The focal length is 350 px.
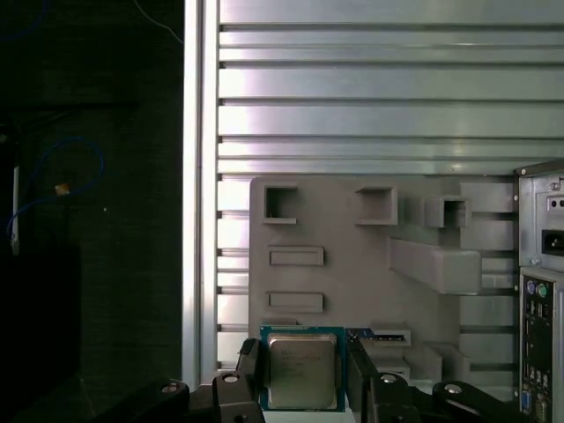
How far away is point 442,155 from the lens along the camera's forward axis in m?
0.37

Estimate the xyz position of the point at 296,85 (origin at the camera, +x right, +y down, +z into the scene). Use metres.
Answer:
(0.015, -0.139, 0.368)

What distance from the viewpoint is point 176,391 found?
0.10 metres

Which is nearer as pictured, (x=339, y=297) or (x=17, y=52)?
(x=339, y=297)

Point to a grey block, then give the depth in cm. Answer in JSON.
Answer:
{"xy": [352, 265], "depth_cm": 35.8}

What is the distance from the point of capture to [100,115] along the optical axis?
4.050 feet

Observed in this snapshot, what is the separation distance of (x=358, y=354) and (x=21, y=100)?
1.53 m

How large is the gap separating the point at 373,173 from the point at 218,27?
226mm

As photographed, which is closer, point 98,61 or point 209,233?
point 209,233

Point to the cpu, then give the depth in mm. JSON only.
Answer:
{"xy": [301, 371], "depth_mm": 142}

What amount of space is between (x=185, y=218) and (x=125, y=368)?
1.10m

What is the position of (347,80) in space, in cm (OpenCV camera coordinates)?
(6.9, -14.3, 36.7)

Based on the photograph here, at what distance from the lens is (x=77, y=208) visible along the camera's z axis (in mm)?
1228

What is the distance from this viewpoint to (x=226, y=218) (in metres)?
0.37

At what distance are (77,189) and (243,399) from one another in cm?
135.2

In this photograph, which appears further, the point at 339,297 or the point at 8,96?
the point at 8,96

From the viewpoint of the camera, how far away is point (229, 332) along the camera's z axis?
1.209ft

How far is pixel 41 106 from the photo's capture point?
103.9 cm

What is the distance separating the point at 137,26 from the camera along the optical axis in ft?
4.04
